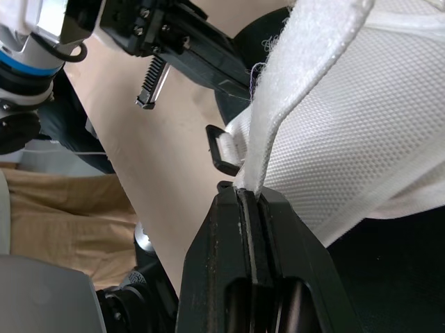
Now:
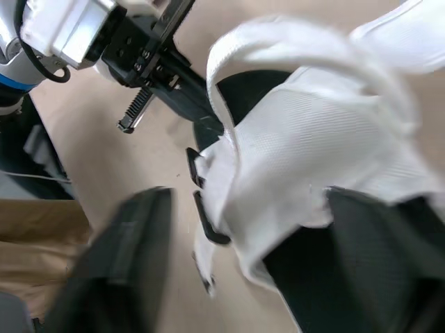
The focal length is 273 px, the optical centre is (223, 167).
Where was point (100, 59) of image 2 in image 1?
[98, 27]
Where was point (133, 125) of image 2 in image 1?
[154, 100]
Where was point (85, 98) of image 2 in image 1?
[114, 74]
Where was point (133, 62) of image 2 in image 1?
[132, 26]
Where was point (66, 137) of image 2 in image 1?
[101, 116]
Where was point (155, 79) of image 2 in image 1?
[163, 42]
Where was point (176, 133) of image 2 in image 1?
[202, 102]
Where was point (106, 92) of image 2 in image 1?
[131, 65]
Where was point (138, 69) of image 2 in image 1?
[139, 33]
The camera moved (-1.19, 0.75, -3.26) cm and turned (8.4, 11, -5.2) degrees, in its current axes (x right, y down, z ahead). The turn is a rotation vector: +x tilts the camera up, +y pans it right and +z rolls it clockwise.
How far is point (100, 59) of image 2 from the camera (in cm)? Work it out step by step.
Match in image 1: (98, 27)
Lens distortion: small
Corrected for the turn = (98, 27) rotated by (-8.4, -11, 5.2) degrees = (52, 49)
Shift in x = 52 - 100 = -48 px
Pixels from centre = 52 - 223 = -171 px
Depth = (focal length * move right - pixels from centre * move ahead) / shift = (273 * (-1.19) - (-171) * (-3.26)) / (-48) = (-324.87 - 557.46) / (-48) = -882.33 / (-48) = 18.4 cm
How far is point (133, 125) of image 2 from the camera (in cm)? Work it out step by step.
Match in image 1: (154, 100)
Lens distortion: small
Corrected for the turn = (154, 100) rotated by (-8.4, -11, 5.2) degrees = (102, 130)
Shift in x = 102 - 133 = -31 px
Pixels from centre = 102 - 223 = -121 px
Depth = (focal length * move right - pixels from centre * move ahead) / shift = (273 * (-1.19) - (-121) * (-3.26)) / (-31) = (-324.87 - 394.46) / (-31) = -719.33 / (-31) = 23.2 cm
